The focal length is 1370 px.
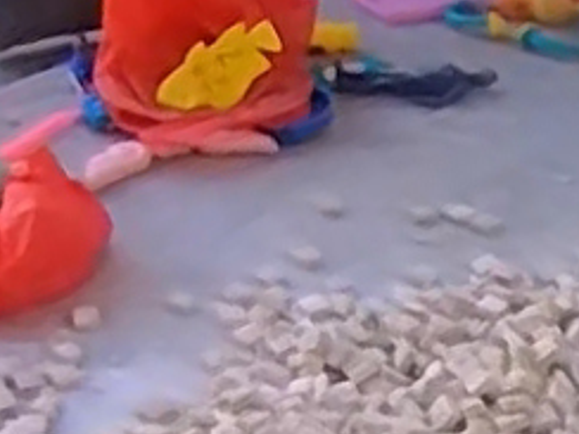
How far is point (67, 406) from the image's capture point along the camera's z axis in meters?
0.79

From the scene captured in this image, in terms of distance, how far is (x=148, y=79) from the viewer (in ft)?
3.64

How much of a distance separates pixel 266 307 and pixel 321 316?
0.137 feet

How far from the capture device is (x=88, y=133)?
1076 mm

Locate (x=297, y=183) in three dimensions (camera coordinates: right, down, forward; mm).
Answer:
(6, -25, 1014)

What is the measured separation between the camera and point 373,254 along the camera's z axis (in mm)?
942

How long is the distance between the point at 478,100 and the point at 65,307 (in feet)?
1.39

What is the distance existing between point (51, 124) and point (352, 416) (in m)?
0.45

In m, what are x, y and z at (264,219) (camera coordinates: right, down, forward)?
(-0.018, 0.002, 0.965)

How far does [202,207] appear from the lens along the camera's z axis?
0.98 m

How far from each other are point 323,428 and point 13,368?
8.01 inches

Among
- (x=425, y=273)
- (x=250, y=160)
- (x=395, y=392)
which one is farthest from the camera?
(x=250, y=160)

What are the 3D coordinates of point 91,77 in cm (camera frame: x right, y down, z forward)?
(-15.9, -11.2, 109.1)

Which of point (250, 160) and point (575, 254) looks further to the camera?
point (250, 160)

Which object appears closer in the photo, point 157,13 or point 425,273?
point 425,273

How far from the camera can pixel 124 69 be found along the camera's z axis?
1.09m

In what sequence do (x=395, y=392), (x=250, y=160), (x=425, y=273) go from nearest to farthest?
(x=395, y=392) < (x=425, y=273) < (x=250, y=160)

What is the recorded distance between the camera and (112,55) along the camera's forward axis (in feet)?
3.56

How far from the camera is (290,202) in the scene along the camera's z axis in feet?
3.25

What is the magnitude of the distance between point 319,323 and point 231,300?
3.00 inches

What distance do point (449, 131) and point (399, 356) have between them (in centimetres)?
33.1

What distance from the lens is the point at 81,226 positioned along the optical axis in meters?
0.89
